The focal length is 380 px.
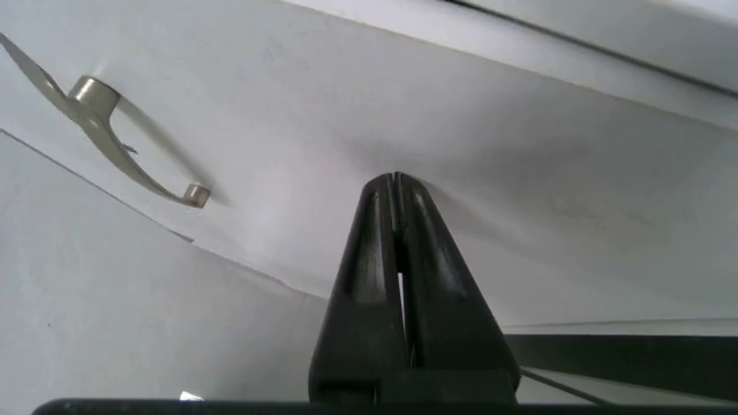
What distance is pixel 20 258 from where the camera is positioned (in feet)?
2.817

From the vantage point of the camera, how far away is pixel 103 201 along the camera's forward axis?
35.72 inches

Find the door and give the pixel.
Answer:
(520, 138)

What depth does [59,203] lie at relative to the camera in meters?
0.900
